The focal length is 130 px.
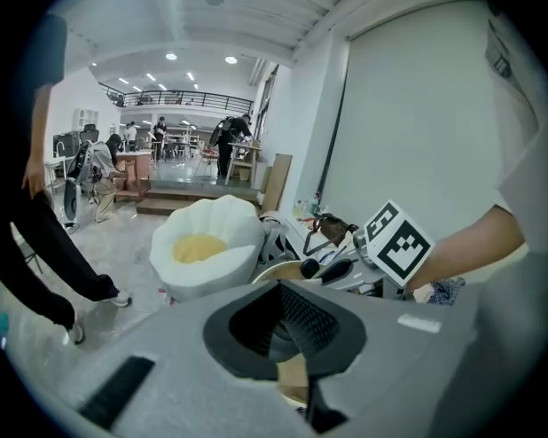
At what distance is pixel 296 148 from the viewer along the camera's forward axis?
142.5cm

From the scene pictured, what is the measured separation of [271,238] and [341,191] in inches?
30.52

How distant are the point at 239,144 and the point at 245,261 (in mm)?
2062

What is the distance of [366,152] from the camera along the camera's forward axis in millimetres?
873

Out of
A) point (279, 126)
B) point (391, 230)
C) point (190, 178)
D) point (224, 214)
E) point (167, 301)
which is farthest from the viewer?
point (190, 178)

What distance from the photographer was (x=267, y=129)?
2700 millimetres

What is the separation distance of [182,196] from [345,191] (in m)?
2.16

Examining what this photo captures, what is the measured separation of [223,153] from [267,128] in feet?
3.90

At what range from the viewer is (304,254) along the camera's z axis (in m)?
1.16

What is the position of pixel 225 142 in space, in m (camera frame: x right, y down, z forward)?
(-0.994, -1.571, 2.417)

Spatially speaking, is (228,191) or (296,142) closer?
(296,142)

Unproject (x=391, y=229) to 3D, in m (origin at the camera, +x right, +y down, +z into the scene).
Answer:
(0.127, 0.012, 0.117)

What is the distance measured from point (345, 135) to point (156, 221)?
7.707 feet

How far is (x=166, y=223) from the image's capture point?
0.96 metres

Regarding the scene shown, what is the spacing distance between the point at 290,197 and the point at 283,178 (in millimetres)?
349

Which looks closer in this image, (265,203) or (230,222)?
(230,222)

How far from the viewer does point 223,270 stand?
67.4 centimetres

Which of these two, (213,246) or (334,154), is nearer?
(213,246)

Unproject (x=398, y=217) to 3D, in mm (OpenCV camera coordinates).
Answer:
(135, -1, 113)

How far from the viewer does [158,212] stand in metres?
1.47

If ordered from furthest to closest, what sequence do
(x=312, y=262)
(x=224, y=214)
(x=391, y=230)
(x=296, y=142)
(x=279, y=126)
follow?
(x=279, y=126), (x=296, y=142), (x=224, y=214), (x=312, y=262), (x=391, y=230)

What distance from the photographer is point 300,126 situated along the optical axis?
134.9 cm

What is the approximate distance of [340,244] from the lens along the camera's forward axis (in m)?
0.92
